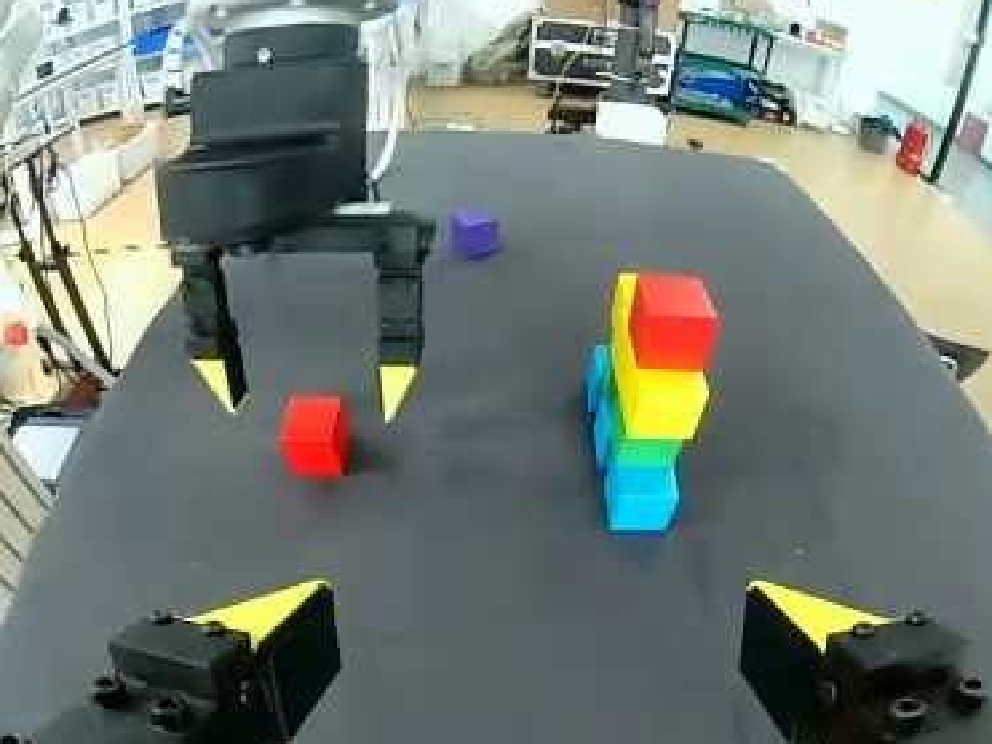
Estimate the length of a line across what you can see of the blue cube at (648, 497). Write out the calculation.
True size: about 3.5 cm
Edge pixels: (605, 497), (677, 497)
Size in pixels = 677 - 605 = 72 px
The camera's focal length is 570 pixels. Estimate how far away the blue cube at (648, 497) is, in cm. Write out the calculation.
Depth = focal length * true size / size in pixels = 570 * 3.5 / 72 = 27.7 cm
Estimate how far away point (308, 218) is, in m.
0.18
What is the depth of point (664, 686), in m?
0.23
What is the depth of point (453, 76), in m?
3.56
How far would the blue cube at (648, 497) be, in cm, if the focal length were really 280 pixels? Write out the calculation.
Depth = focal length * true size / size in pixels = 280 * 3.5 / 72 = 13.6 cm
